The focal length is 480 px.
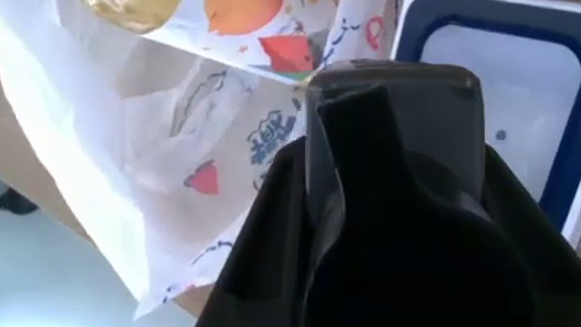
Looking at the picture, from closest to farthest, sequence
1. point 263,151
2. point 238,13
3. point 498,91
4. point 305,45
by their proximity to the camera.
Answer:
point 498,91, point 238,13, point 305,45, point 263,151

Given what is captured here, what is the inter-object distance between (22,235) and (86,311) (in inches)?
19.73

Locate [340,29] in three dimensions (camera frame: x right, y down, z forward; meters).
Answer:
(0.024, -0.063, 0.227)

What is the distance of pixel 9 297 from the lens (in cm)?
201.8

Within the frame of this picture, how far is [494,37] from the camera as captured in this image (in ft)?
0.583

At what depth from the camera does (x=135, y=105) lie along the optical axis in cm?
38.7

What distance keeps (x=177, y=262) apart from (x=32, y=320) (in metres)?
1.926

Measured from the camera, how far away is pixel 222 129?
35.0 centimetres

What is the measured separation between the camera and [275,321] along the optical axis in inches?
2.99

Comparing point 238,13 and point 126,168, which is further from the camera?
point 126,168

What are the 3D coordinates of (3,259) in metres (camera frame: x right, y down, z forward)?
(-1.167, 0.395, 2.072)

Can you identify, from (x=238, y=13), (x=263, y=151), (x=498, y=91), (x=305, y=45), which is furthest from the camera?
(x=263, y=151)

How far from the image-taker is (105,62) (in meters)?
0.352

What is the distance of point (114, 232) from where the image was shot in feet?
0.963

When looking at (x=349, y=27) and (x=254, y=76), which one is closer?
(x=349, y=27)

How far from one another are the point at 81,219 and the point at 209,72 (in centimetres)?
13.4

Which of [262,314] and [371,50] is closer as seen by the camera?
[262,314]

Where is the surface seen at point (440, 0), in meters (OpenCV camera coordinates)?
(0.061, -0.066, 0.189)

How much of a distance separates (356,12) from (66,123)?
0.558ft

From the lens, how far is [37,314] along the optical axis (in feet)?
6.208

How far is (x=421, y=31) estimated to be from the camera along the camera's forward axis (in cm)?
19.5

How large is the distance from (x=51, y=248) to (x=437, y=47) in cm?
196.9

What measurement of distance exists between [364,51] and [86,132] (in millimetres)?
163
